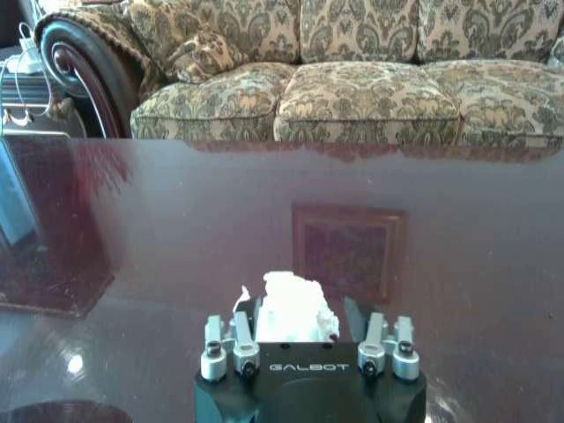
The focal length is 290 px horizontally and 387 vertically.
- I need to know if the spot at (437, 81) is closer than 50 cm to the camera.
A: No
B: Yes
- A: No
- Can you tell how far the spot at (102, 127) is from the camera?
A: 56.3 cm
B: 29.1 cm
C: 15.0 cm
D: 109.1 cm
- D: 109.1 cm
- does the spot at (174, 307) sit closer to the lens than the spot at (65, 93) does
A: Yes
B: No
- A: Yes
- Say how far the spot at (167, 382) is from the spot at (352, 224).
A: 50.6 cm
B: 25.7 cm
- B: 25.7 cm
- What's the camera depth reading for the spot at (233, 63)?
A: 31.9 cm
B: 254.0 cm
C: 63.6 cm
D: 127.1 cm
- D: 127.1 cm
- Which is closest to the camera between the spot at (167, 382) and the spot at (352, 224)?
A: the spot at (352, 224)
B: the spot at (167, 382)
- B: the spot at (167, 382)
